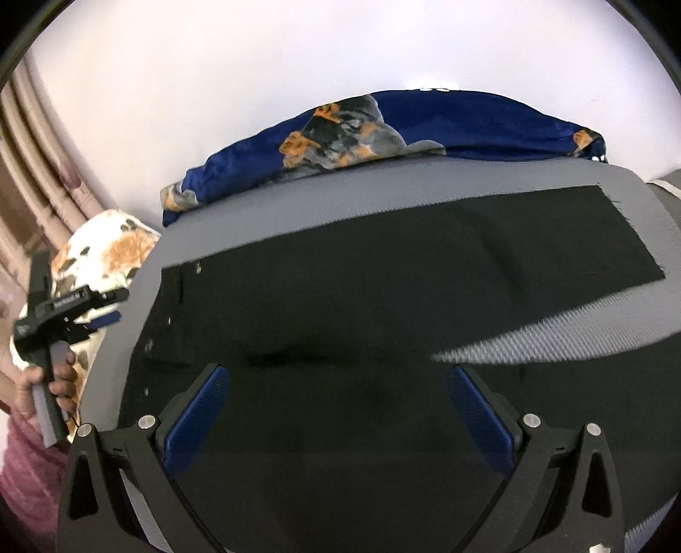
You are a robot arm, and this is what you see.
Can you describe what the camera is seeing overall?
A black garment that looks like a pair of trousers is spread out on a grey surface, with a patterned cloth lying behind it against a pale wall. The gripper's two jaws reach in from the bottom. At the left, a person's hand holds another dark gripper-like device.
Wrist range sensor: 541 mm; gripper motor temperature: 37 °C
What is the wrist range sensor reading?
541 mm
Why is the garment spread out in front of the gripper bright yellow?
It isn't yellow; it's black.
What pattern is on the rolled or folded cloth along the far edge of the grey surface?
Orange and grey flowers
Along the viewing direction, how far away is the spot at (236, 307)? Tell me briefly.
That's 30.7 centimeters.
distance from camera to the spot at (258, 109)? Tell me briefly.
Depth: 43.7 centimeters.
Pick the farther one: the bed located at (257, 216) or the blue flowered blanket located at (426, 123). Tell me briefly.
Looks like the bed.
